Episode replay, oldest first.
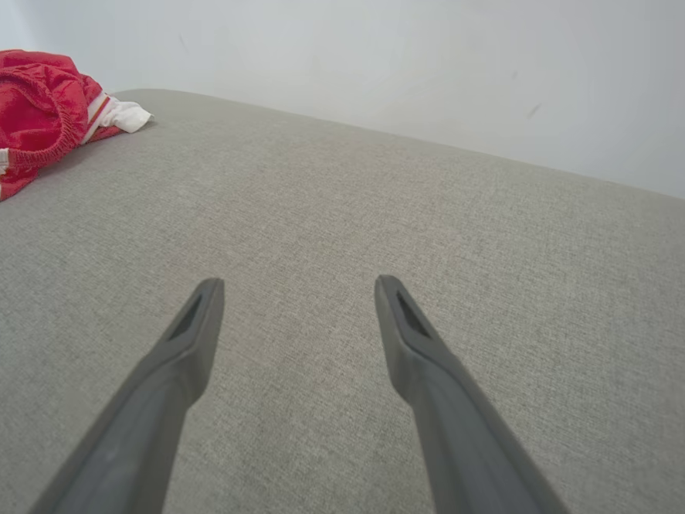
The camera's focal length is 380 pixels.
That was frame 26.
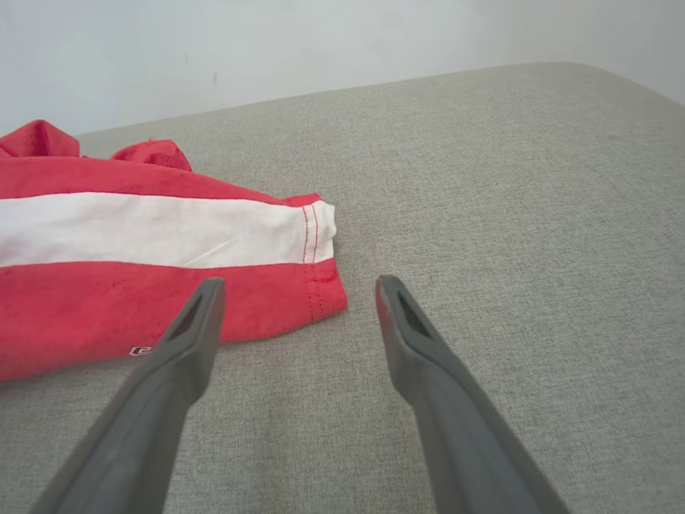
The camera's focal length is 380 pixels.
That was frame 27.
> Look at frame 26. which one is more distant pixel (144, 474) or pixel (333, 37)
Pixel (333, 37).
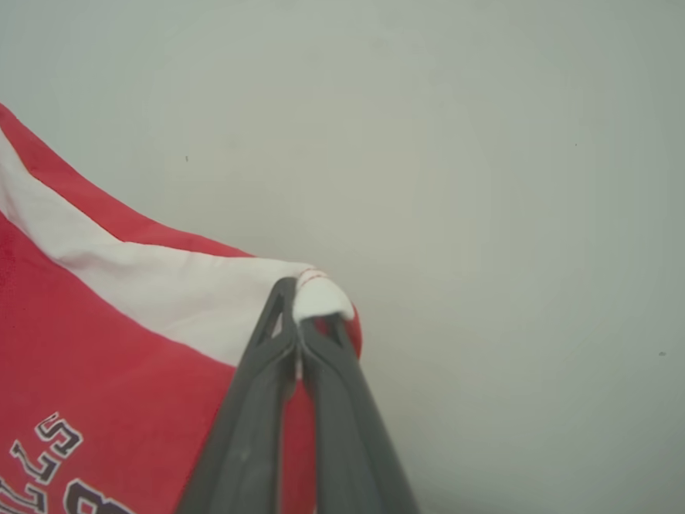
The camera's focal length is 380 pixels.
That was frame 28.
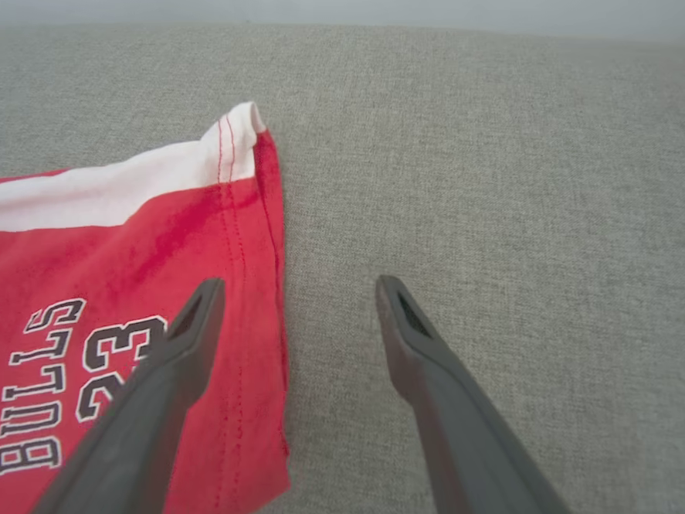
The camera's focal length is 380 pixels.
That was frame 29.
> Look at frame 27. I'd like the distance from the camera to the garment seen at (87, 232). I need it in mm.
169 millimetres.
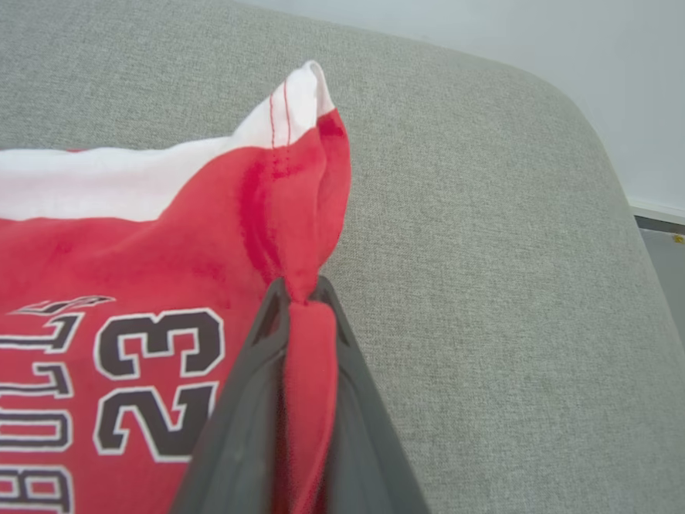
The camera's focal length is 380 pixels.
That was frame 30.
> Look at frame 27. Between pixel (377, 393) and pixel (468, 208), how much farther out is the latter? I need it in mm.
72 millimetres.
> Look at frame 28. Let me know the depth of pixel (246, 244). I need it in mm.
483 millimetres.
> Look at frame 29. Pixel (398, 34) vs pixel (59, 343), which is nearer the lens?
Pixel (59, 343).
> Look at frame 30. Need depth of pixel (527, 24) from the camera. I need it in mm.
397 millimetres.
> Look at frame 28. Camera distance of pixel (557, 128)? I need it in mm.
358 millimetres.
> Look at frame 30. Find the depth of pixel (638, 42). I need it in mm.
416 millimetres.
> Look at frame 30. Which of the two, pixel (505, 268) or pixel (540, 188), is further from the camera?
Pixel (540, 188).
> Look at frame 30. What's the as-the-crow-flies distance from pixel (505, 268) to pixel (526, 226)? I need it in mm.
35 millimetres.
